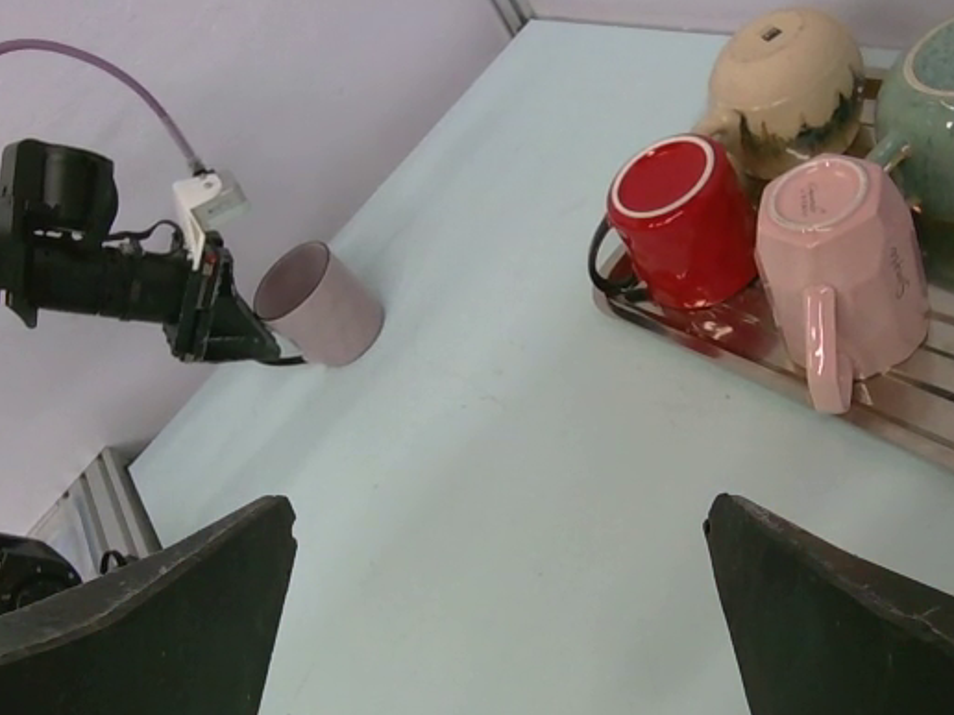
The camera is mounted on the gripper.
How far does the pink handle at (827,368) lie from the point of view of this shot, in m? -> 0.37 meters
Please, the length of the cup at (836,235), in m? -> 0.12 meters
How much distance separates the camera from the cup at (836,235), in m? -> 0.35 meters
How far is the cup at (836,235) from the red mug at (679,211), in m? -> 0.12 meters
What is the distance between the camera and the red mug at (679,211), in m? -> 0.44 meters
